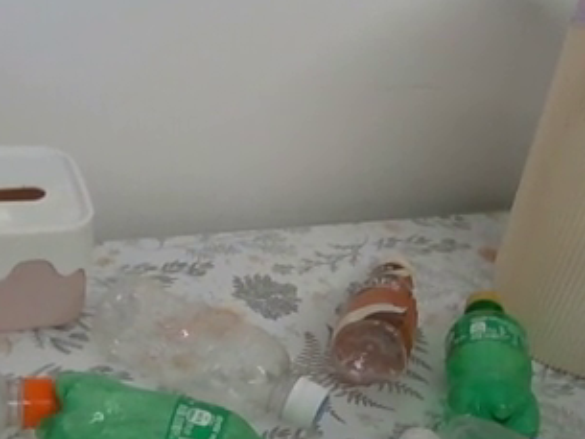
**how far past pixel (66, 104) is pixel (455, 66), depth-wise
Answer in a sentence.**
The additional distance from the camera to pixel (455, 66), beyond pixel (66, 104), is 6.4 inches.

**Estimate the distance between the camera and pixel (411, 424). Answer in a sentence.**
The camera is separated from pixel (411, 424) by 20.9 inches.

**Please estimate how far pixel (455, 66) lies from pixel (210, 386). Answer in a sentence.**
From pixel (455, 66) to pixel (210, 386) it is 17.8 inches.

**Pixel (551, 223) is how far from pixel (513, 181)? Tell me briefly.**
Straight-line distance, pixel (513, 181) to pixel (551, 223): 13.9 inches.

